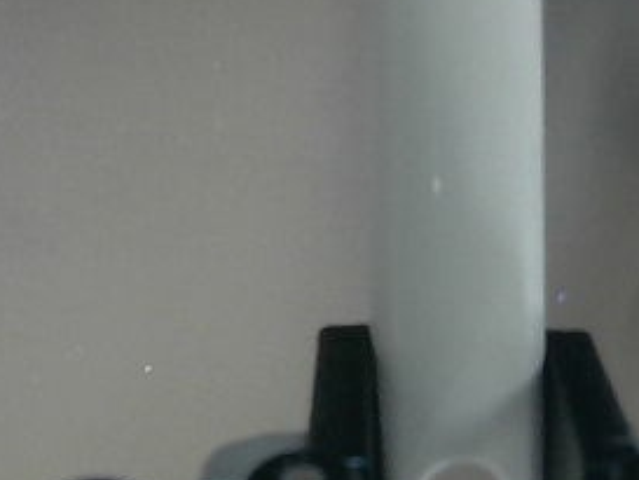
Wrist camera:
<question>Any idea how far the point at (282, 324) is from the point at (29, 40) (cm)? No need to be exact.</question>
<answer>9</answer>
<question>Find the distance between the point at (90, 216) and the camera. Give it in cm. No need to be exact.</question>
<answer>25</answer>
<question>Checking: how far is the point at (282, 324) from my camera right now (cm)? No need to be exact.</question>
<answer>27</answer>
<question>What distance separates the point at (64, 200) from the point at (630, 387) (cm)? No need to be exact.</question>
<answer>16</answer>
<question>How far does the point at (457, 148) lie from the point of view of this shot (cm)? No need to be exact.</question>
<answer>14</answer>
